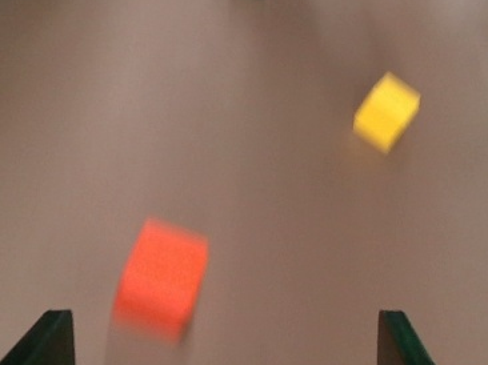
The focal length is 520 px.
In the eye-in-hand camera, the up/down gap between the gripper's aim and the yellow cube is 4 centimetres up.
Lining my fingers up with the yellow cube takes a sideways move of 15 centimetres to the right.
For the fingertips to be even with the block at (168,260), the arm must advance 19 centimetres.
To be in line with the block at (168,260), the fingertips should slide 5 centimetres to the left.
